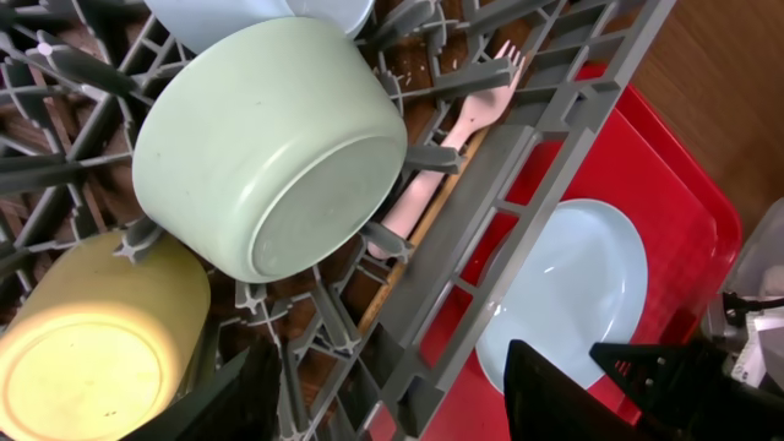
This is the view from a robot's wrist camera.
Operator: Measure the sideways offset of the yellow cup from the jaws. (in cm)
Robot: left by 9.8 cm
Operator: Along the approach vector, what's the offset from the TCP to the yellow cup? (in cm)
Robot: 3.0 cm
